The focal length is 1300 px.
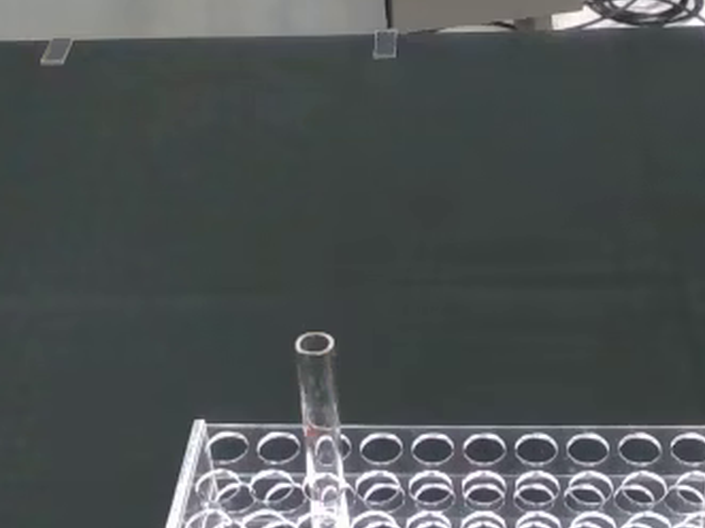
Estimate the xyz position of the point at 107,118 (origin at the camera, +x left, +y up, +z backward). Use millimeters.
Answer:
(179, 107, -988)

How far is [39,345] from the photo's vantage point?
0.783 metres

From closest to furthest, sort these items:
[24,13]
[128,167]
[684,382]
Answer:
[684,382] < [128,167] < [24,13]

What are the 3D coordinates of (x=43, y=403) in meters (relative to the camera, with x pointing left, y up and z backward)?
(0.171, -0.078, -0.742)

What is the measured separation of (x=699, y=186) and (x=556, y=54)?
20.7 centimetres

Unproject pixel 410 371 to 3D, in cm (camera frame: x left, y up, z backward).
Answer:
(-3.3, -6.2, -74.3)

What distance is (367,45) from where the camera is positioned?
1.062 metres

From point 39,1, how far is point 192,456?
1.207 meters

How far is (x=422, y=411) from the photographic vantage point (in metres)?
0.715

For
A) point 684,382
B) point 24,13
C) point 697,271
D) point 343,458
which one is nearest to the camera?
point 343,458

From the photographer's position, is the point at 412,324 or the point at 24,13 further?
the point at 24,13

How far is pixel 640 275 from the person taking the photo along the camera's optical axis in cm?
80.2

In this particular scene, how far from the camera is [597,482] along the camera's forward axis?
0.587 m

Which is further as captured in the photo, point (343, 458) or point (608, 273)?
point (608, 273)

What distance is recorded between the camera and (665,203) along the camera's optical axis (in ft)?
2.832

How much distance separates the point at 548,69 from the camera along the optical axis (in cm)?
101.6

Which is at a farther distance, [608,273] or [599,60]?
[599,60]

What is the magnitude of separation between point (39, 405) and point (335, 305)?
180mm

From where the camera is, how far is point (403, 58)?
40.94 inches

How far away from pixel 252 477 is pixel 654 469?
7.34 inches

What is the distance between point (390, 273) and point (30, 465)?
0.247 meters

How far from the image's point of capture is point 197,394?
73.8 cm

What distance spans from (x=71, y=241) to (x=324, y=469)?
0.354m
